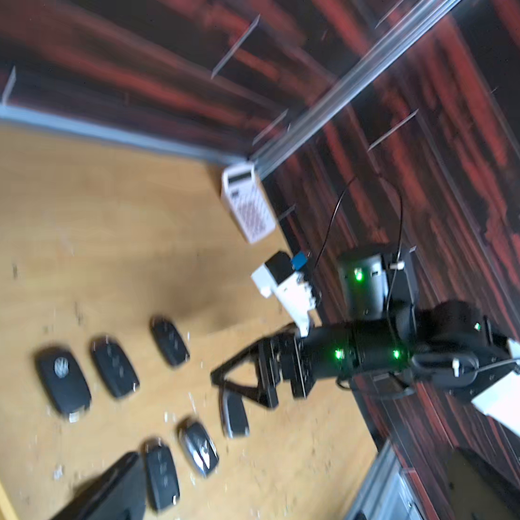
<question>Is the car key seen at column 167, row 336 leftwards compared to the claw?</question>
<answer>Yes.</answer>
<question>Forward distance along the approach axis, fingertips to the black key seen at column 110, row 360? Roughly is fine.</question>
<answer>Roughly 24cm ahead of the tips.</answer>
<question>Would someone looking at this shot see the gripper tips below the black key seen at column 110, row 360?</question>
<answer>Yes.</answer>
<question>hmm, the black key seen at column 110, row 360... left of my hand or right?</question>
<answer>Left!</answer>
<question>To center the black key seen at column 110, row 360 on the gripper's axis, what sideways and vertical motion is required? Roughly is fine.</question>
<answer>Move the gripper 22cm to the left and 15cm down.</answer>
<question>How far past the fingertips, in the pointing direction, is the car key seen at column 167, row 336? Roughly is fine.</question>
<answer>Something like 30cm.</answer>
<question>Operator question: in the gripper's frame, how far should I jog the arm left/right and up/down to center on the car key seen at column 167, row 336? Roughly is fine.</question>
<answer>In gripper coordinates, pointing the fingers straight at the car key seen at column 167, row 336 calls for a shift of 18cm to the left and 17cm down.</answer>
